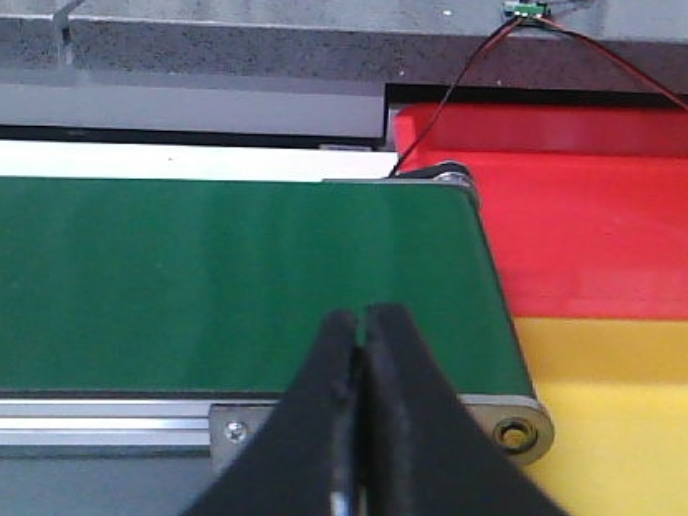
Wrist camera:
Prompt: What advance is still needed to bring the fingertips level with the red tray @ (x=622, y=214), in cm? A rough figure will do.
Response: 38

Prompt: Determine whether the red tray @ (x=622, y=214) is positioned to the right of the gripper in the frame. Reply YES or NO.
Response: YES.

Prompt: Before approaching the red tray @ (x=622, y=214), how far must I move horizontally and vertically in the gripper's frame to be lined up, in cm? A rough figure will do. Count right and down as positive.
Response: [16, 15]

